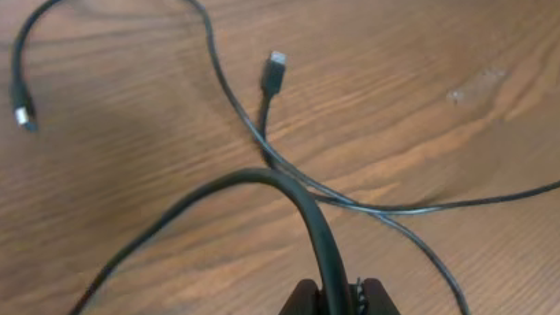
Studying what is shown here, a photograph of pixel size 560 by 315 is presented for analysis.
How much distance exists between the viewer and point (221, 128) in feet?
1.119

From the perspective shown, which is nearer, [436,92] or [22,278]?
[22,278]

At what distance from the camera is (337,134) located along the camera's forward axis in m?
0.357

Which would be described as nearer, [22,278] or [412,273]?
[22,278]

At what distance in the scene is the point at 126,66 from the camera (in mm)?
349

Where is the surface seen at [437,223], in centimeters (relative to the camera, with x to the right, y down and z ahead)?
(12.4, 5.2, 33.9)

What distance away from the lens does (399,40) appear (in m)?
0.416

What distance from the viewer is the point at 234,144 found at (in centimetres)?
33.7

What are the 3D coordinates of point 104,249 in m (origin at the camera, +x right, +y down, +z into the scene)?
(-0.106, 0.057, 0.291)

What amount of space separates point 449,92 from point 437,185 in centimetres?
10.0

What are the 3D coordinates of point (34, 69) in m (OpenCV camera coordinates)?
(-0.170, -0.062, 0.334)

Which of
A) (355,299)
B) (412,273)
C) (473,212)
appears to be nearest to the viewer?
(355,299)

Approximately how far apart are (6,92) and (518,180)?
0.402m

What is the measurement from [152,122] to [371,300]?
278mm

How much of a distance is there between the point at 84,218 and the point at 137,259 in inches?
1.68

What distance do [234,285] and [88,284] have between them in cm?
8.5

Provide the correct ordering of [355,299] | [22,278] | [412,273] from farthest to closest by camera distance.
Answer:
[412,273], [22,278], [355,299]

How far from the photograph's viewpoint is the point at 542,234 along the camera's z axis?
0.353 m

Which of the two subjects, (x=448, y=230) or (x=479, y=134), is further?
(x=479, y=134)

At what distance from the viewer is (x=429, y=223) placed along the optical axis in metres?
0.338

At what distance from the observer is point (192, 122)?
1.111 feet

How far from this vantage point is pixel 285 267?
305 millimetres

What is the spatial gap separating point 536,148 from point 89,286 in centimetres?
37.9
